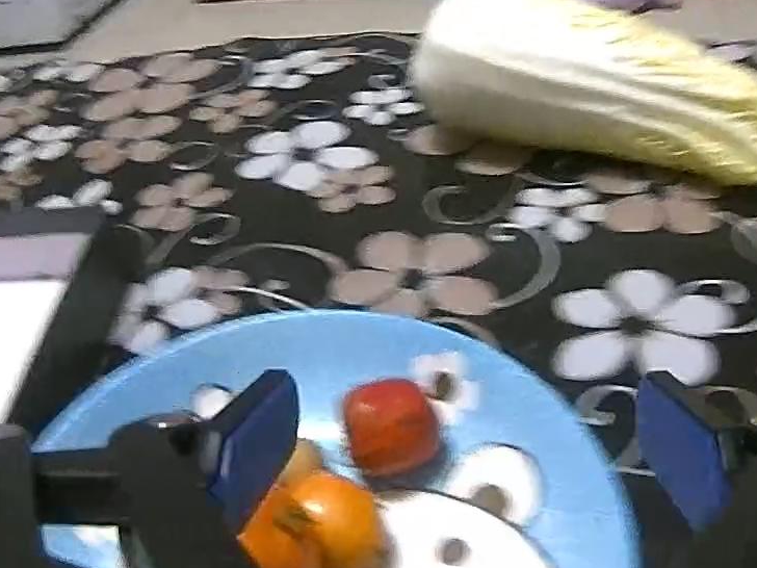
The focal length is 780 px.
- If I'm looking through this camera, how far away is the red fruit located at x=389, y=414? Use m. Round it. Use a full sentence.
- Relative to the camera, the red fruit located at x=389, y=414 sits at a depth of 0.24 meters.
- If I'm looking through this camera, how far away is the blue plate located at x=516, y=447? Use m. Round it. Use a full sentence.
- Relative to the camera, the blue plate located at x=516, y=447 sits at a depth of 0.25 meters.
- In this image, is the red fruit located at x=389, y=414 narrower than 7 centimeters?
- yes
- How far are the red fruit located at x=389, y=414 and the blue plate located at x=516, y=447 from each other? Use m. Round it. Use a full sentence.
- The actual distance between the red fruit located at x=389, y=414 and the blue plate located at x=516, y=447 is close to 0.04 meters.
